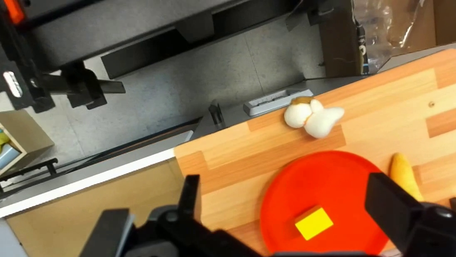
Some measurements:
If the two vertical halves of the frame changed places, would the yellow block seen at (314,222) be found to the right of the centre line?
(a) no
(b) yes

a

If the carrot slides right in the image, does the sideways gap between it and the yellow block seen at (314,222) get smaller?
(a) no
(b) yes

a

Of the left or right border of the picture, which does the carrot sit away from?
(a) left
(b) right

a

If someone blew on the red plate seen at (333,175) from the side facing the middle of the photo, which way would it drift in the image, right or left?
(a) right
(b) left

a

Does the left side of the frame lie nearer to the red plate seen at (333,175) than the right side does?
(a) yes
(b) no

b

